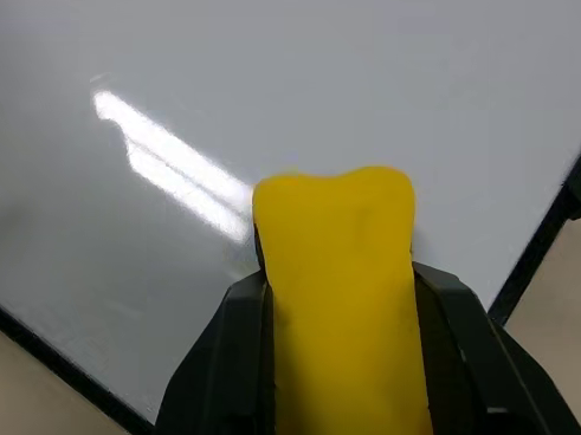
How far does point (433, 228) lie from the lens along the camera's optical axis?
112mm

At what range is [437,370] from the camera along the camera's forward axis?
0.077m

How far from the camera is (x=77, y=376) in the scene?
0.099 meters

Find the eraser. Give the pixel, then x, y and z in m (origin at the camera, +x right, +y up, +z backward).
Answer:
(346, 315), at (0.011, -0.019, -0.088)

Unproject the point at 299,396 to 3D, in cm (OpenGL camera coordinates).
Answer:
(0.2, -3.2, -8.2)

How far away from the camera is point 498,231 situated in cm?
11.2

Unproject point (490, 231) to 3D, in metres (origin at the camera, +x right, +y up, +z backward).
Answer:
(0.048, -0.003, -0.112)

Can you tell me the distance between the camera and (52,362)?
10.0 centimetres

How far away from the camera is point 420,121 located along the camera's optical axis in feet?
0.393

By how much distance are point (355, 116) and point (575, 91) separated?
57mm

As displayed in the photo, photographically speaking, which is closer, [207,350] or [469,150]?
[207,350]

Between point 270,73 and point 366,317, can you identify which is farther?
point 270,73

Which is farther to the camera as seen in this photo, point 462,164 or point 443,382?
point 462,164

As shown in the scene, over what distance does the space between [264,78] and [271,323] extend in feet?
0.220

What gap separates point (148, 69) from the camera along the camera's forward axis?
0.123m

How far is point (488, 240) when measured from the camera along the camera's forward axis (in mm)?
111

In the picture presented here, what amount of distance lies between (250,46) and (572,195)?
8.8 cm

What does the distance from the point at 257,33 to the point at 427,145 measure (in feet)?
0.176
